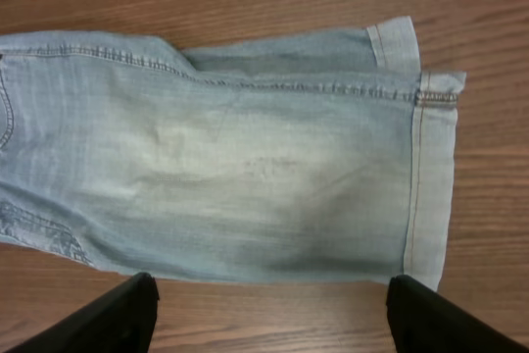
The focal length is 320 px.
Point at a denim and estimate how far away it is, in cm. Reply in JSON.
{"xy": [240, 162], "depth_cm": 29.7}
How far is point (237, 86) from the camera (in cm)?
29.7
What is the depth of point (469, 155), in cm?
27.9
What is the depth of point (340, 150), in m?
0.29
